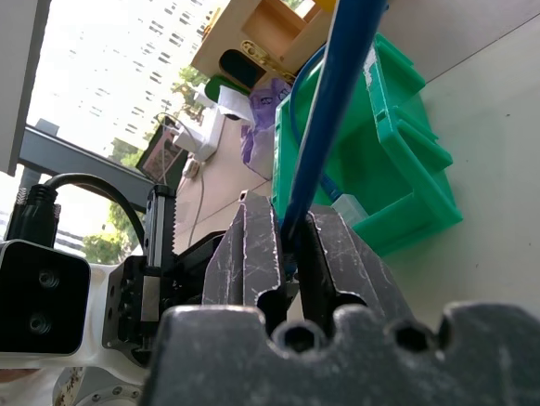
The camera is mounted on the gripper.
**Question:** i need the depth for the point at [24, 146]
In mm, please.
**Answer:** 1050 mm.

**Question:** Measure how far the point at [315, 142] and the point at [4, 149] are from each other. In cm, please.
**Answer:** 130.0 cm.

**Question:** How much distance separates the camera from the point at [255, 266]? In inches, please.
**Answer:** 2.6 in.

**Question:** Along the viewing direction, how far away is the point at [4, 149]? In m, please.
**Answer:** 1.069 m.

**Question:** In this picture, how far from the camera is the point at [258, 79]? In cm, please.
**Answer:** 53.9 cm.

